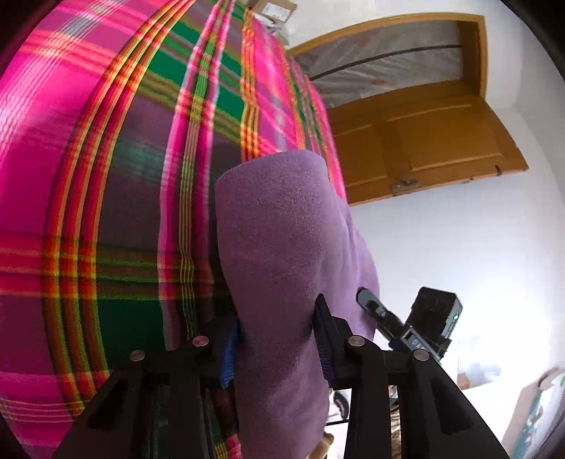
Is the purple fleece cloth at x=282, y=247 nearer the camera than the orange-brown wooden door at x=423, y=141 is? True or false?
True

From where this photo was taken, how far away is the plaid blanket at x=106, y=177? No need to be exact.
Around 8 cm

Does the spot at x=462, y=167 lie beyond 220 cm of the camera? True or false?
False

